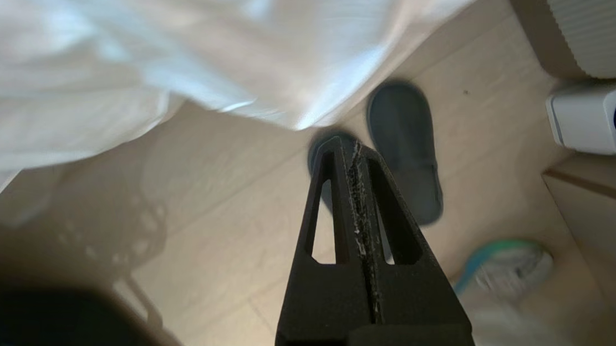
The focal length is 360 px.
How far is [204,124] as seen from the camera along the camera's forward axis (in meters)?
0.666

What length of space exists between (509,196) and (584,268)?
24.5 cm

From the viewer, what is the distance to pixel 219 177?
0.692m

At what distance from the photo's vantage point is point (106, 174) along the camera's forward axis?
2.284 feet

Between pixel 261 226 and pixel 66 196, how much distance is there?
14.99 inches

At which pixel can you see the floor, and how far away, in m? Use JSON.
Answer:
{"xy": [218, 203], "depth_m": 0.705}

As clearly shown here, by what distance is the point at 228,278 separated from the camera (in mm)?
741

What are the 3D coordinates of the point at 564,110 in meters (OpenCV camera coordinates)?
(0.458, -0.112, 0.611)

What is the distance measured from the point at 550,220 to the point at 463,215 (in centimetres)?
18.6

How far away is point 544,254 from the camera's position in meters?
0.711

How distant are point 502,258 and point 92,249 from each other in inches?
32.92

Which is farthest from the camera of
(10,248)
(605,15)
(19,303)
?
(10,248)

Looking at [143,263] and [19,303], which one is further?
[143,263]

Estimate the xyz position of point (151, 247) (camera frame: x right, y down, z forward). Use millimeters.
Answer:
(-315, 149, 730)

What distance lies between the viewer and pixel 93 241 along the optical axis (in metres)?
0.729

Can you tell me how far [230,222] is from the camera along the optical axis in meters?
0.713

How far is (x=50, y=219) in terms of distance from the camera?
2.364 feet

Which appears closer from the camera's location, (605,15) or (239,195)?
(605,15)
